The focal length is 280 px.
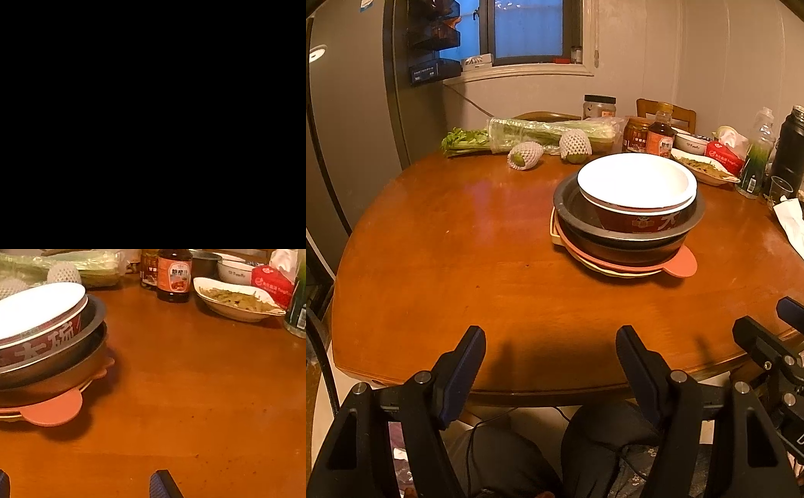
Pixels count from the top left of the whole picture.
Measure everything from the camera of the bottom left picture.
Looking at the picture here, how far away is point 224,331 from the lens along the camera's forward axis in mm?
418

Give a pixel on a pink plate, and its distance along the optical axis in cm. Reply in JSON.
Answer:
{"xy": [54, 409], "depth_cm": 18.7}

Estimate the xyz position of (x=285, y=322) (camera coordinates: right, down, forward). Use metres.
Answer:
(0.244, -0.094, 0.463)

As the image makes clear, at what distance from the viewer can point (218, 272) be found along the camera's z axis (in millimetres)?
644

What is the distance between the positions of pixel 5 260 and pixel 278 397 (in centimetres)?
51.5

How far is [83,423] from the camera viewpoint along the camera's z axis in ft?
0.735

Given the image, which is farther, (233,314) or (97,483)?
(233,314)

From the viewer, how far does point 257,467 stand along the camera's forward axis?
207 millimetres

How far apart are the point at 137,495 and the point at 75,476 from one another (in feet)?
0.150

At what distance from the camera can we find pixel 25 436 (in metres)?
0.203

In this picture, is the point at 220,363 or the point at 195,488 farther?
the point at 220,363

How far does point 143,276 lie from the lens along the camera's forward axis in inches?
21.65

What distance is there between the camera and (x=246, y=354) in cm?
36.1

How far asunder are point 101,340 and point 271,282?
450 mm

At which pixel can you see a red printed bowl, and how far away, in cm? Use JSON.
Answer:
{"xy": [42, 347], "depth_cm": 17.5}

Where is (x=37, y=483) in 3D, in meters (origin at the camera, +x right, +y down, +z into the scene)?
(-0.077, 0.075, 0.170)

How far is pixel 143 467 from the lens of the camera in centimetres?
19.6

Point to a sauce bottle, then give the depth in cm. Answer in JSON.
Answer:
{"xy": [175, 275], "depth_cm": 46.8}

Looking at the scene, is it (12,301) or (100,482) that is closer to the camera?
(100,482)
